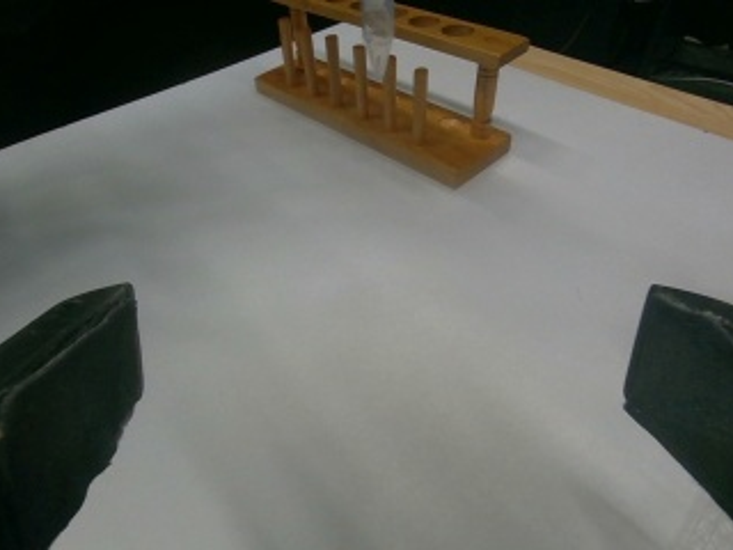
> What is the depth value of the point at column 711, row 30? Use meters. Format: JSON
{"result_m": 1.866}
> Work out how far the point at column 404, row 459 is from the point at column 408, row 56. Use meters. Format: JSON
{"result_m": 0.429}
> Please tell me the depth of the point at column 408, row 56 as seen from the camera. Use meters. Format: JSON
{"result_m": 0.519}
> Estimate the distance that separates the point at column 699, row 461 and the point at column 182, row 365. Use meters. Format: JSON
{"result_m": 0.236}
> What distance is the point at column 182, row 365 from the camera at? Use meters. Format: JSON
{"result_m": 0.260}
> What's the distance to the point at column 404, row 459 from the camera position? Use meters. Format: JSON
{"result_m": 0.224}
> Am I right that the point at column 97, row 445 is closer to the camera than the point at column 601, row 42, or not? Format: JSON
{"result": true}
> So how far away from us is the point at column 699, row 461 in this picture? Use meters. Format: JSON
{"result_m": 0.077}
